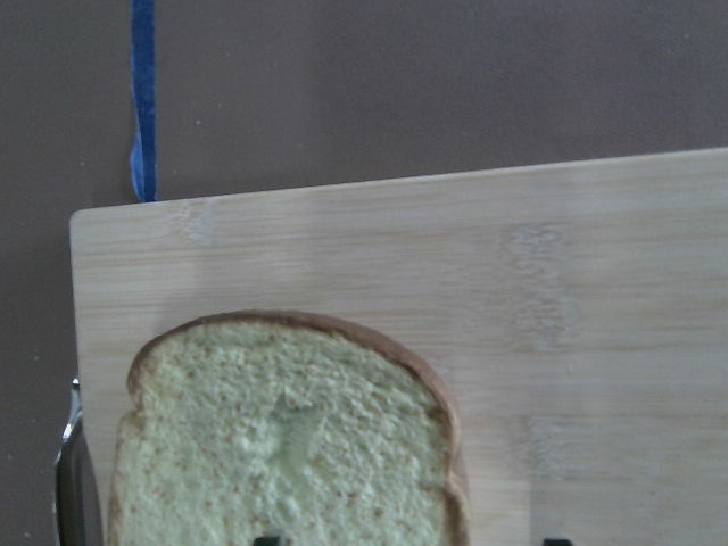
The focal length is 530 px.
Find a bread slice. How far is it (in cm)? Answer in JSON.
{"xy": [297, 427], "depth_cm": 15.4}
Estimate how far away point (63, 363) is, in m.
0.216
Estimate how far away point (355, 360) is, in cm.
15.0
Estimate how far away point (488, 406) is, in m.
0.162
